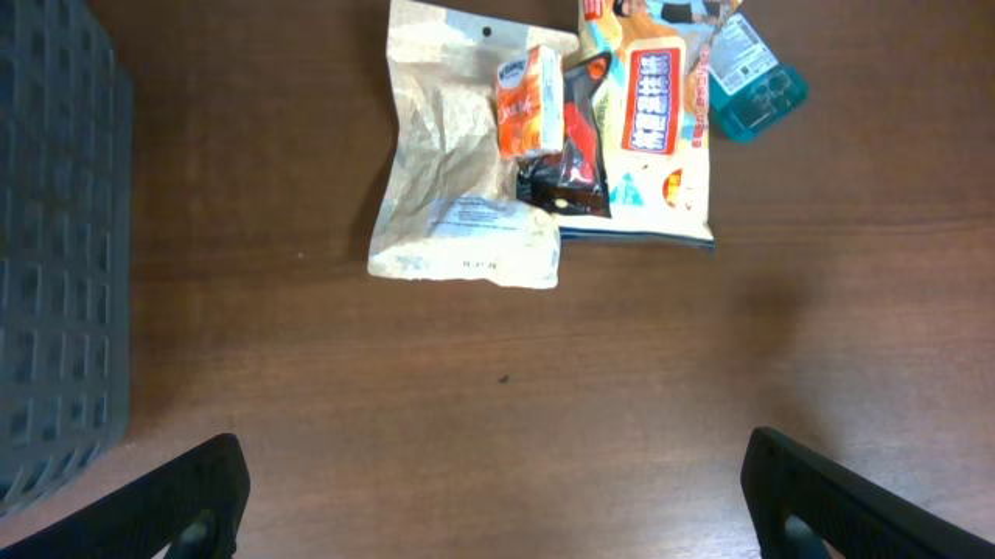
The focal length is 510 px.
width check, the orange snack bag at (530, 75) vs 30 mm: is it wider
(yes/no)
yes
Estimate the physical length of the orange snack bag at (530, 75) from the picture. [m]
0.076
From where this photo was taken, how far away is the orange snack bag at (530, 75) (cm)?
36.9
